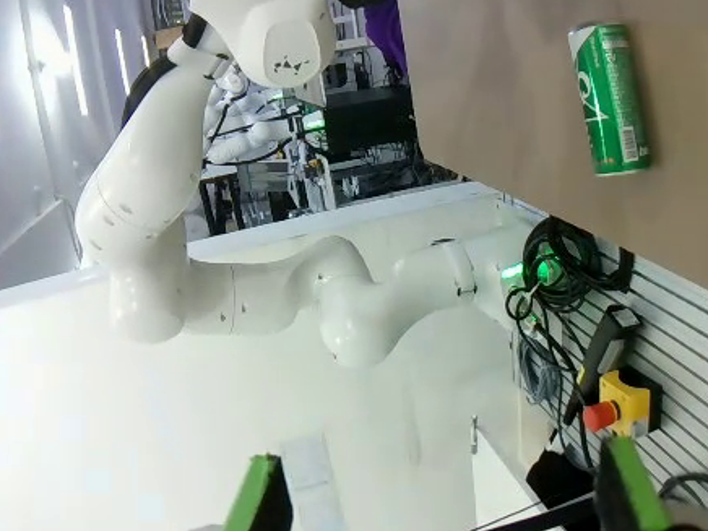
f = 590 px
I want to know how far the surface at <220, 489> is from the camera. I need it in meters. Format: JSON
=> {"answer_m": 1.302}
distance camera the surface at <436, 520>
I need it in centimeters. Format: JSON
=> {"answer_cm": 137.5}
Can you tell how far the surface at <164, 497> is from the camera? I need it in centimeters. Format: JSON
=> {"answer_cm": 129.6}
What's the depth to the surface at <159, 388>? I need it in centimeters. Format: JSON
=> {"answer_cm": 122.3}
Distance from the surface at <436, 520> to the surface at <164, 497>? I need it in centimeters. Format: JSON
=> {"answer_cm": 66.8}
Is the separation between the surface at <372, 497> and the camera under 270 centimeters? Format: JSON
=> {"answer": true}
